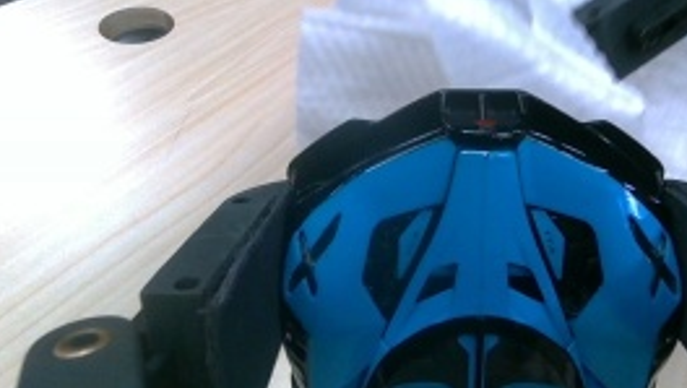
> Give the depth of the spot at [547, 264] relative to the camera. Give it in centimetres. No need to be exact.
8 cm
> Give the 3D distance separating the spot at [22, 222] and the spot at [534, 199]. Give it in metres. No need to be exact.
0.28 m
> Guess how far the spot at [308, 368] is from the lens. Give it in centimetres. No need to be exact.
9 cm
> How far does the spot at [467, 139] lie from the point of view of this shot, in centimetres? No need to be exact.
8 cm
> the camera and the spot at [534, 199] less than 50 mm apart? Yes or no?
no
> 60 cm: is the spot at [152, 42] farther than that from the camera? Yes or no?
no
